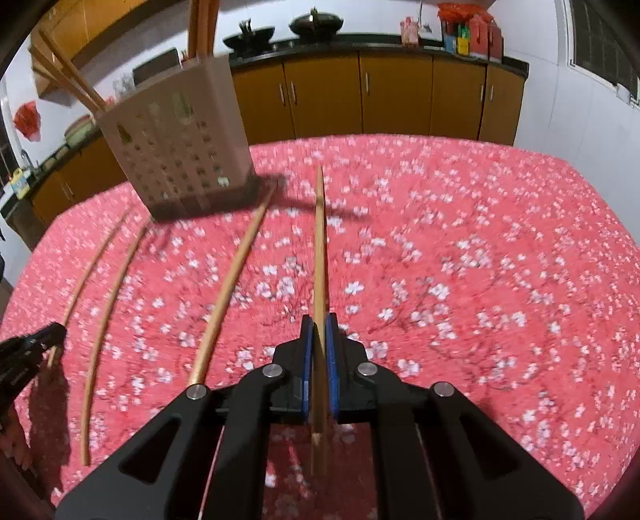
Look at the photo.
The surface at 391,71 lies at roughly 97.7 centimetres from the camera.
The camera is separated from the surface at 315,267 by 16.2 centimetres.
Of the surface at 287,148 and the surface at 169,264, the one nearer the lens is the surface at 169,264.
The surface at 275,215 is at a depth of 21.2 centimetres.
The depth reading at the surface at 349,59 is 93.2 centimetres.
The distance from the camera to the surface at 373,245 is 17.7 centimetres.
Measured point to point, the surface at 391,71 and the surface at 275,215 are 128.7 centimetres apart.
